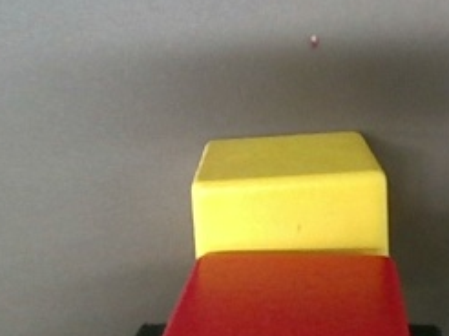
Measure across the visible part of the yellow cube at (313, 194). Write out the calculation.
Actual size ~ 4.8 cm
Edges: (192, 196), (387, 193)
Size in the image = sqrt((387 - 192)**2 + (196 - 193)**2) = 195 px
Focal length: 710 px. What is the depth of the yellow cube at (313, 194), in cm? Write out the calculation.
Distance from the camera = focal length * actual size / size in the image = 710 * 4.8 / 195 = 17.5 cm
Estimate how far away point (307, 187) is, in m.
0.175
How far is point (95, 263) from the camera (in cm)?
22.4
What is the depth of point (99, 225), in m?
0.222
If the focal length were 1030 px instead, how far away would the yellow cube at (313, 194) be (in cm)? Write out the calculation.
Distance from the camera = focal length * actual size / size in the image = 1030 * 4.8 / 195 = 25.4 cm
